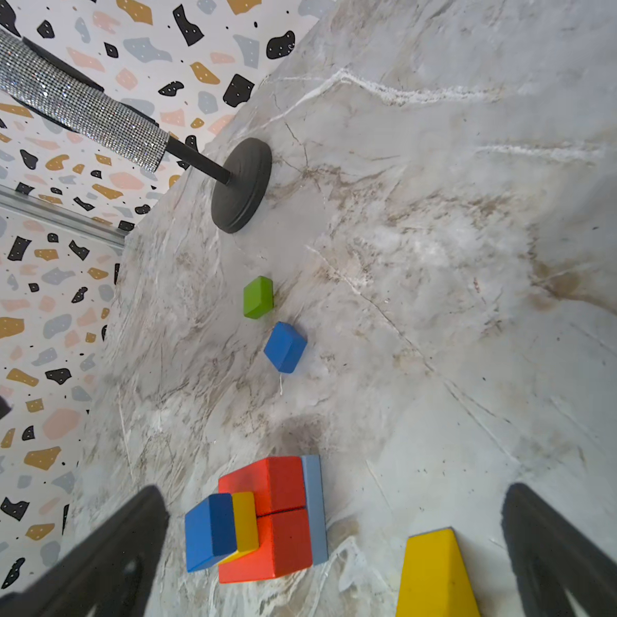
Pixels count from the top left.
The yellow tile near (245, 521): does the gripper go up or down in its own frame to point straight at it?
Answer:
down
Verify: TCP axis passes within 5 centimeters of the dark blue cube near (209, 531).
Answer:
no
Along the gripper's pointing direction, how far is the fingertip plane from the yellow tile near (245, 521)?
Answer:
0.069 meters
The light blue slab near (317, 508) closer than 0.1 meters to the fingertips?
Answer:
no
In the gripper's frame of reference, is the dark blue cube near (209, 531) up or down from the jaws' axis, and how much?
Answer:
down: 0.103 meters
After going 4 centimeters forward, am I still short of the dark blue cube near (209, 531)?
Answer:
yes
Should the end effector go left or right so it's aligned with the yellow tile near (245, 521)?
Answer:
left
